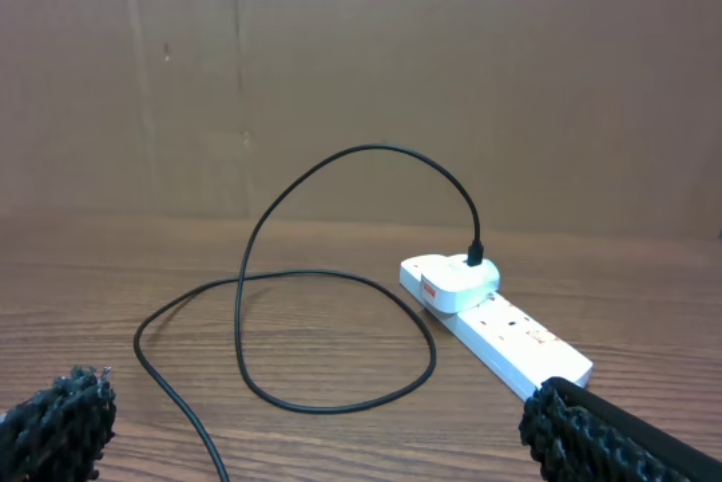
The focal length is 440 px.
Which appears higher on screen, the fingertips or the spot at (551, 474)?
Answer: the fingertips
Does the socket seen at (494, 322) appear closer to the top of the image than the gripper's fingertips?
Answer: yes
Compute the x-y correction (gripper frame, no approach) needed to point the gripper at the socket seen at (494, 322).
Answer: 5.5 inches to the right and 5.9 inches down
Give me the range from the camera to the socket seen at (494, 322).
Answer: 14.7 inches
